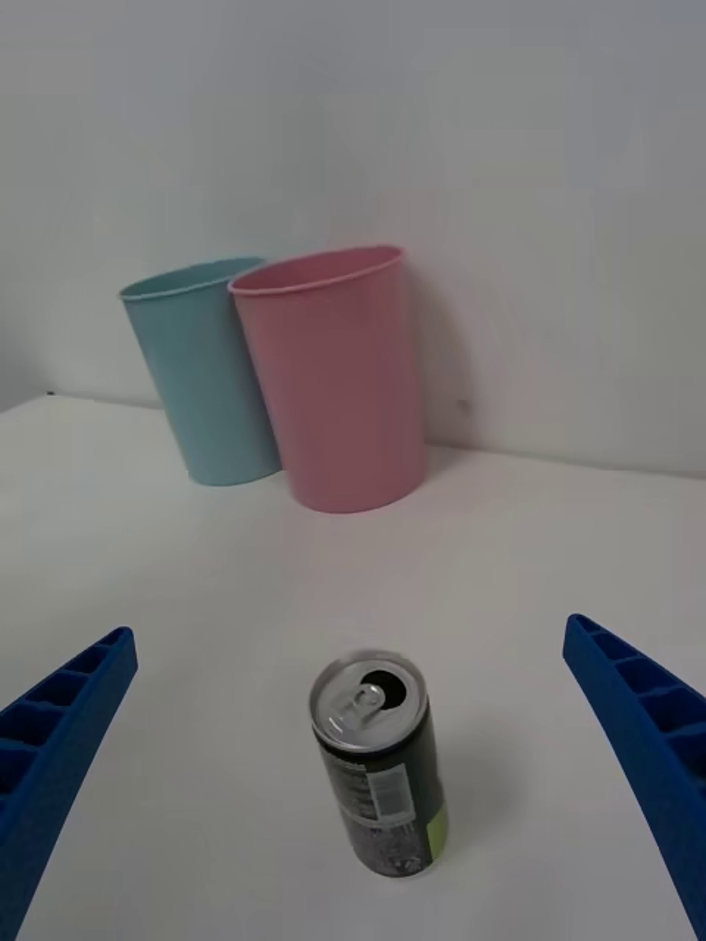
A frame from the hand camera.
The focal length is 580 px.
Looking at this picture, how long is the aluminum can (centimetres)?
The longest visible dimension of the aluminum can is 11.0 centimetres.
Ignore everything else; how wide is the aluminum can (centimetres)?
In reality, the aluminum can is 4.8 centimetres wide.
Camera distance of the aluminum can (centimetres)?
By my estimate, the aluminum can is 23.1 centimetres from the camera.
